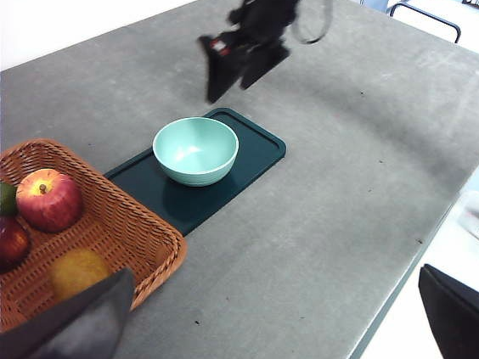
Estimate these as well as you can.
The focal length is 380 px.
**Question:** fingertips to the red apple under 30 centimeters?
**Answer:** no

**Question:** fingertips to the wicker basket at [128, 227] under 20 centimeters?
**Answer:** no

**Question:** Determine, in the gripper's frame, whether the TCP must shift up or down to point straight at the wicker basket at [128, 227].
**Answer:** down

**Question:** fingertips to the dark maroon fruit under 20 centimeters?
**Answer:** no

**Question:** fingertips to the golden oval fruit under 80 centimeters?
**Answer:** yes

